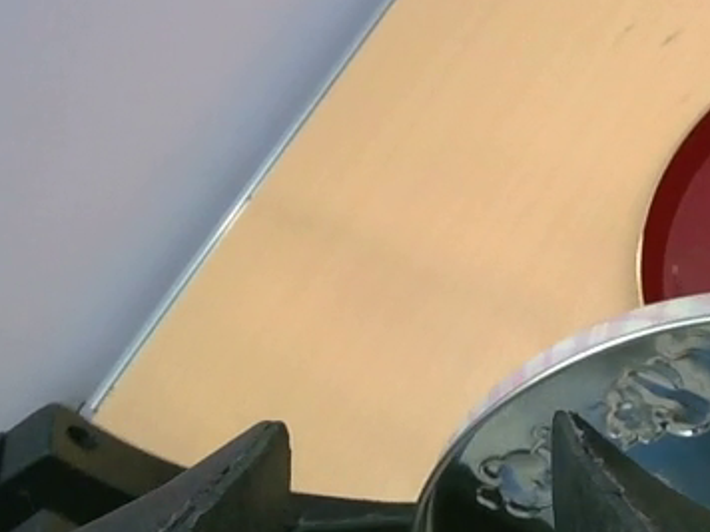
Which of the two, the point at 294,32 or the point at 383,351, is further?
the point at 294,32

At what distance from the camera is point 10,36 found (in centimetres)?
56.4

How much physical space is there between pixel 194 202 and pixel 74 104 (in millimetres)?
129

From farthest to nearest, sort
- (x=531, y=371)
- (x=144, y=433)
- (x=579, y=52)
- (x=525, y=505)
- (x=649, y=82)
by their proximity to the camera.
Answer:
(x=144, y=433) > (x=579, y=52) > (x=649, y=82) > (x=525, y=505) > (x=531, y=371)

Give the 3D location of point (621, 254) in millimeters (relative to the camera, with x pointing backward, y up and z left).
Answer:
(-469, 8, -162)

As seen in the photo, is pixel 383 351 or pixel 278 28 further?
pixel 278 28

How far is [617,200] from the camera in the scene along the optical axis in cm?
48.8

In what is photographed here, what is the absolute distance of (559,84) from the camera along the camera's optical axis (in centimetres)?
55.7

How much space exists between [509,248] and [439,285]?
53 millimetres

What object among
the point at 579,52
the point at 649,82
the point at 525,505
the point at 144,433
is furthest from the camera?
the point at 144,433

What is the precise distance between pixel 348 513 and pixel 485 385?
1.001 ft

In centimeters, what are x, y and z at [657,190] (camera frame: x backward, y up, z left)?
(-44.7, 4.5, -17.6)

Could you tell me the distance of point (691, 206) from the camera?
1.495ft

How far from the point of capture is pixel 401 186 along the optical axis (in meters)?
0.587

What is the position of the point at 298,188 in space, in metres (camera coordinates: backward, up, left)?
(-0.644, 0.061, 0.044)

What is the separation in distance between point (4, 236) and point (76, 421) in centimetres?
47.8

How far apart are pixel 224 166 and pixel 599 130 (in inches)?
13.01

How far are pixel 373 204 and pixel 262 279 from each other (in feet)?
0.340

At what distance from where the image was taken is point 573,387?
14.9 cm

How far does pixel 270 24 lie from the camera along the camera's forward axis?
68.7 cm

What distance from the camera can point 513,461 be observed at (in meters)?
0.164

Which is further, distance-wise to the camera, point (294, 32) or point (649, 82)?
point (294, 32)

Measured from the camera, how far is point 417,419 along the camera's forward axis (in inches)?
19.17
